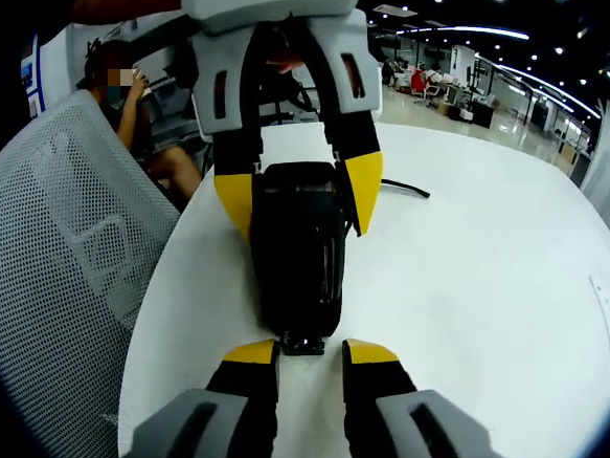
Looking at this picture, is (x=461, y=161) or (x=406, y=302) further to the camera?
(x=461, y=161)

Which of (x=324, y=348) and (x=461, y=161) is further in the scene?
(x=461, y=161)

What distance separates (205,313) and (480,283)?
0.225 m

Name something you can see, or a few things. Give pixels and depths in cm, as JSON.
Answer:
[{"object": "small blade hook", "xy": [303, 346], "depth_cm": 11.4}]

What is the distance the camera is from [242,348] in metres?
0.089

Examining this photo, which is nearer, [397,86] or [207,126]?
[207,126]

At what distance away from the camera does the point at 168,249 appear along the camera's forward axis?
0.190 meters

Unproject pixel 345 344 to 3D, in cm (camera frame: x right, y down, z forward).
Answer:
(2.1, 6.1, 10.5)

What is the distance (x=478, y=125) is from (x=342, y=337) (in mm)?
4899

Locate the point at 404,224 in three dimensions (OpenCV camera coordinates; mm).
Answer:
(95, -5, 197)

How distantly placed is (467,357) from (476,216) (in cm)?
17.0

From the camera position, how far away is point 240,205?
0.111m

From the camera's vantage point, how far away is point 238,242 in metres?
0.193

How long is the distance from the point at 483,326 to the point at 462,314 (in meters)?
0.023

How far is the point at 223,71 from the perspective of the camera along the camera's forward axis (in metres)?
0.087

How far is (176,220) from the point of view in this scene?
233 mm

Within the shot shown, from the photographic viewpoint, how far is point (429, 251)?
0.172 metres

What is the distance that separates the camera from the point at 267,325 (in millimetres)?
136
